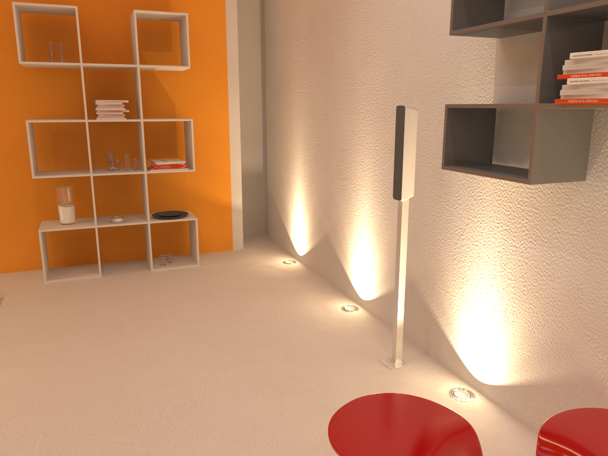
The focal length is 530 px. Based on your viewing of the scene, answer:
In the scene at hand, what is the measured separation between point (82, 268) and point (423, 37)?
10.6ft

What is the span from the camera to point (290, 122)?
4.49 metres

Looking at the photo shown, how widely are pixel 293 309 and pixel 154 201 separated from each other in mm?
1803

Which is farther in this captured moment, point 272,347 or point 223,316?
point 223,316

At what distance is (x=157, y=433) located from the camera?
2.16 metres

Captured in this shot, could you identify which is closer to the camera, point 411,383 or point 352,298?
point 411,383

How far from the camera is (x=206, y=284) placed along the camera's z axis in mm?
3988

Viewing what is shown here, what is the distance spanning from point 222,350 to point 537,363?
160cm

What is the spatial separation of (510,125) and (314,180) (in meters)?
2.11

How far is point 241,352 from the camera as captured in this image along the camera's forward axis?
2881 millimetres

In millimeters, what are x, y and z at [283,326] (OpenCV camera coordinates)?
(-125, 601, 3223)

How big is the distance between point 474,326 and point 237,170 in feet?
9.48

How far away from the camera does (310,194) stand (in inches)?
166

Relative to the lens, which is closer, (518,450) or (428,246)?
(518,450)

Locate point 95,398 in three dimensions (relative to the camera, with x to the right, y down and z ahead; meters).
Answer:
(-0.96, 0.79, 2.42)

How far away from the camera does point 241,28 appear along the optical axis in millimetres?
5031

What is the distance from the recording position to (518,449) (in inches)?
81.4

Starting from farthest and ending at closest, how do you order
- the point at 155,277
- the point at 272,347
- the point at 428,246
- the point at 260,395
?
the point at 155,277 → the point at 272,347 → the point at 428,246 → the point at 260,395

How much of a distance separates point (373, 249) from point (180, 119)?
6.20 ft

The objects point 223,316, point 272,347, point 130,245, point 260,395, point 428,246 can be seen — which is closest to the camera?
point 260,395

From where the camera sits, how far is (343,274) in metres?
3.77

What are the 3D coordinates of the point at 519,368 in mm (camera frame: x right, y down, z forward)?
(911, 592, 2222)

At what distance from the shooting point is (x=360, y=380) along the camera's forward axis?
2.58 metres
